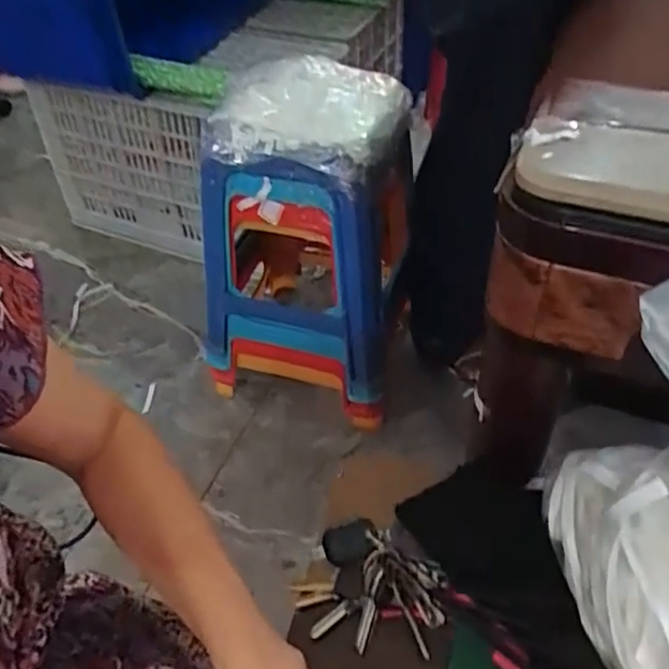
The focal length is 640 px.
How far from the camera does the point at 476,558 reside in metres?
0.464

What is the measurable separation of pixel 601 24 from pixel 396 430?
0.752 m

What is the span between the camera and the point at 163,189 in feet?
5.039

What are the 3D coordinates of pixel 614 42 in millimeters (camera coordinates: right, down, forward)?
(284, -296, 650)

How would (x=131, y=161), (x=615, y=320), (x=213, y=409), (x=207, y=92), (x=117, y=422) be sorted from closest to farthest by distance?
(x=615, y=320) < (x=117, y=422) < (x=213, y=409) < (x=207, y=92) < (x=131, y=161)

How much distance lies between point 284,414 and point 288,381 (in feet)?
0.231

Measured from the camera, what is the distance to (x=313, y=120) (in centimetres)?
101.5

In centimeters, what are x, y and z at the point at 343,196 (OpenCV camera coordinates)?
(1.3, -19.8, 92.1)

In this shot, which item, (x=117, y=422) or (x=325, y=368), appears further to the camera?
(x=325, y=368)

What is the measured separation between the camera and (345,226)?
0.983 m

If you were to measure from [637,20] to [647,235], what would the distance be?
0.386 metres

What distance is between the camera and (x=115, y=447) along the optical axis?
17.02 inches

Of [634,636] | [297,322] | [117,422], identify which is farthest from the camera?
[297,322]

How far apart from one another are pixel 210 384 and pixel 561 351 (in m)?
0.915

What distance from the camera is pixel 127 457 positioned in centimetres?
43.0

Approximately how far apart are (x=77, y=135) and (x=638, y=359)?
1.508 meters

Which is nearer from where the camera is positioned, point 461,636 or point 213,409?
point 461,636

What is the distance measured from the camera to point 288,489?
1.229 meters

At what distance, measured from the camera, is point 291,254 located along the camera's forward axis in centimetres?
146.3

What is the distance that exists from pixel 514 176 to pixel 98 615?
0.459 m

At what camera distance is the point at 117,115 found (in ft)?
4.913

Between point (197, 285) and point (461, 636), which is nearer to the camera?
point (461, 636)

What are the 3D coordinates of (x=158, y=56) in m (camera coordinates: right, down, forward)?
(-0.368, -0.581, 1.338)
